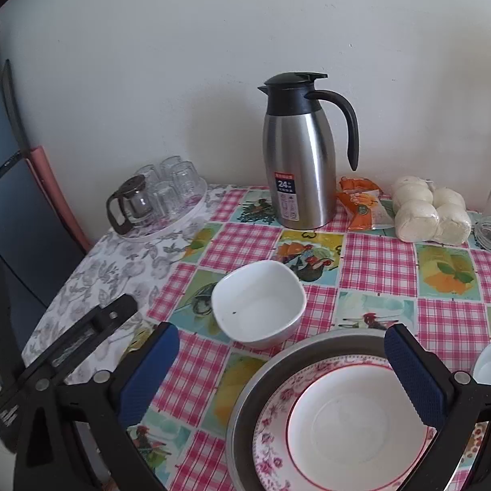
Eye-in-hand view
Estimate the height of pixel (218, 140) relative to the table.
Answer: 12.0 centimeters
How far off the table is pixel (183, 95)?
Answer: 26.0 centimeters
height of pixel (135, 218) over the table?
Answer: 2.9 centimeters
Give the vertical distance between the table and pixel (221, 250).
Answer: 0.0 centimeters
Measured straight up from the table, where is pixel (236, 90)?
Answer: 24.2 centimeters
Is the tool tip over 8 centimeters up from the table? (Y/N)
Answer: Y
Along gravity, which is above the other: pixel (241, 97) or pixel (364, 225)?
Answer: pixel (241, 97)
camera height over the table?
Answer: 30.1 centimeters
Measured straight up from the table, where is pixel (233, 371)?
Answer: 0.0 centimeters
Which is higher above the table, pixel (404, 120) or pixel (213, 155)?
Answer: pixel (404, 120)
